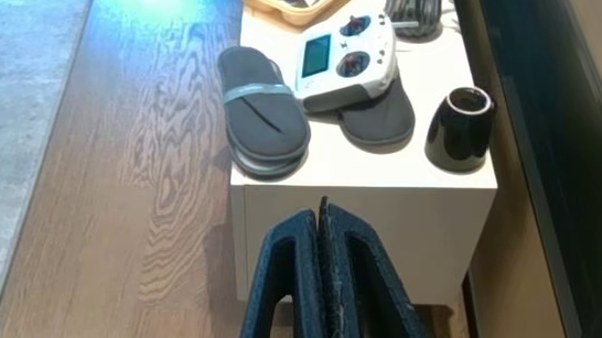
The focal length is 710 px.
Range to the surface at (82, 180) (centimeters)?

About 156.0 centimeters.

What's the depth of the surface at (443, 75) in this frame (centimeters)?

About 120.5 centimeters.

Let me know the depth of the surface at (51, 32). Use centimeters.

About 193.9 centimeters.

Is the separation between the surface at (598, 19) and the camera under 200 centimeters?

Yes.

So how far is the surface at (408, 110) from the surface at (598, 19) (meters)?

About 0.295 meters.

